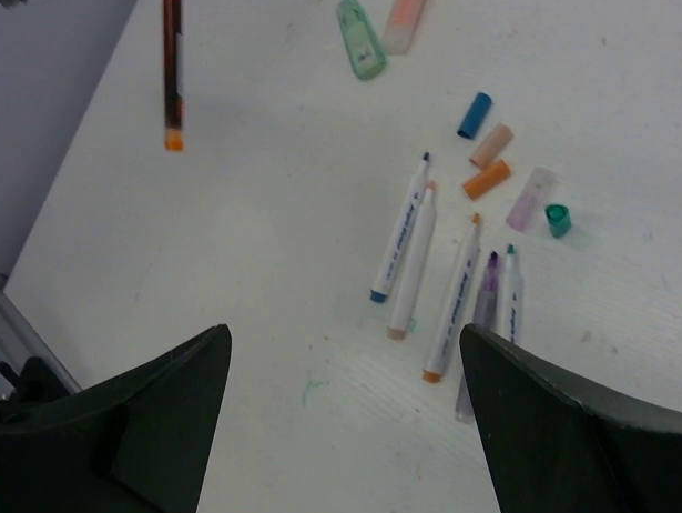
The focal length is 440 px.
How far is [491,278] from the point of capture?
269mm

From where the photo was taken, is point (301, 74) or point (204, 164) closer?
point (301, 74)

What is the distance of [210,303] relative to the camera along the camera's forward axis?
39.2cm

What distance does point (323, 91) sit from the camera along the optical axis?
38.0 centimetres

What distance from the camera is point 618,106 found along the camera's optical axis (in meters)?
0.259

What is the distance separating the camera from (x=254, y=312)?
1.197 ft

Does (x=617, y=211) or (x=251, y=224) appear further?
(x=251, y=224)

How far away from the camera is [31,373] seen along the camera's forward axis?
48.7 cm

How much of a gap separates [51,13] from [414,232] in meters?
0.561

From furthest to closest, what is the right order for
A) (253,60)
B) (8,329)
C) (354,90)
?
(8,329) → (253,60) → (354,90)

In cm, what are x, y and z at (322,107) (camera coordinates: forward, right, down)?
(37.7, -1.6, -12.8)

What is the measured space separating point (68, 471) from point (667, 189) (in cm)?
29.0

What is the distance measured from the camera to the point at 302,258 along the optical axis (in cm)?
35.2

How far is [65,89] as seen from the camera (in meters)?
0.592

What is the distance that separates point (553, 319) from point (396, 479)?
14.1 centimetres

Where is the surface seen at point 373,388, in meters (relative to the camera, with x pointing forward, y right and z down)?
(0.298, 0.022, 0.090)

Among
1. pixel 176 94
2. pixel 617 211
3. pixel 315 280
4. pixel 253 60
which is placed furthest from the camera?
pixel 253 60

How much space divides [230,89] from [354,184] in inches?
7.69

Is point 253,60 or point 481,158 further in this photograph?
point 253,60

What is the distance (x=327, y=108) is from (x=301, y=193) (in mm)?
77

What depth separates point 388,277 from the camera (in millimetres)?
302

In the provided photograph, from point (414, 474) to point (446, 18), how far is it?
0.329 m

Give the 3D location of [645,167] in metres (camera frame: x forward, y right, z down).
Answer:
(0.245, 0.175, -0.051)
